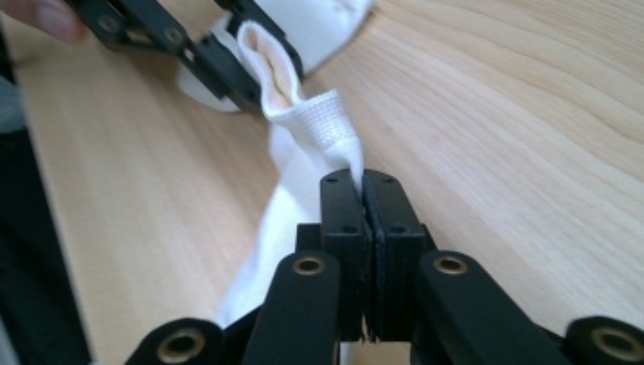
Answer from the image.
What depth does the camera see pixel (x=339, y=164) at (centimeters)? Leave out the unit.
12.5

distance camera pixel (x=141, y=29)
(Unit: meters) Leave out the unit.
0.148

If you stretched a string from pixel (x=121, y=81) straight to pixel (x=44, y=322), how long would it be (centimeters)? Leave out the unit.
15.4

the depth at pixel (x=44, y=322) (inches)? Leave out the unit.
9.4

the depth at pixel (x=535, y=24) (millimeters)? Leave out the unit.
197

